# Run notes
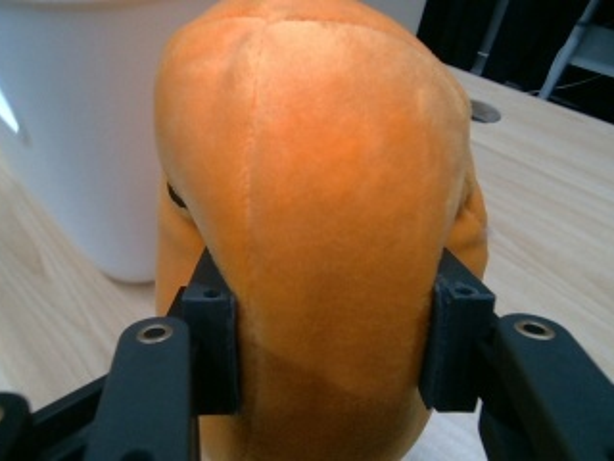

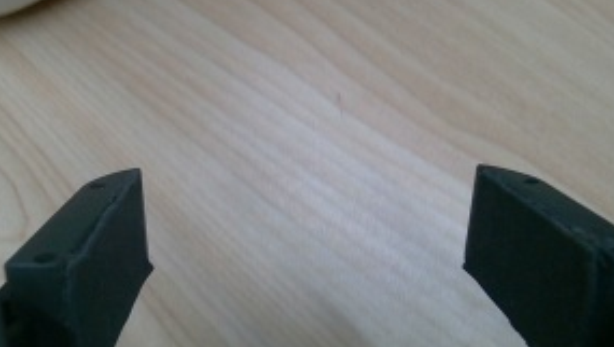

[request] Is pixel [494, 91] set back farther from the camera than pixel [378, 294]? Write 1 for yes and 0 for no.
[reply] 1
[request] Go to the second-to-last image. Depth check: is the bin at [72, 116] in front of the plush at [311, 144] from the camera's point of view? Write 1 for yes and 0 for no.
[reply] 0
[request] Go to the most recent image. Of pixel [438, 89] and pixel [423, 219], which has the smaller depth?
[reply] pixel [423, 219]
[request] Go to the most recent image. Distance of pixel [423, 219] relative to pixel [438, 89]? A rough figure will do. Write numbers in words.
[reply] two inches
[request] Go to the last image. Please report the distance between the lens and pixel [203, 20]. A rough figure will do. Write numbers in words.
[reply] seven inches
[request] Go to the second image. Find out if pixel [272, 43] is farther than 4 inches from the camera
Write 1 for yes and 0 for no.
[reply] 1
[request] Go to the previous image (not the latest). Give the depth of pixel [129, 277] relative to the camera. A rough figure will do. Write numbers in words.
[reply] nine inches
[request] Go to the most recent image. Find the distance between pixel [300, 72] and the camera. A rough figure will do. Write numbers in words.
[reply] seven inches
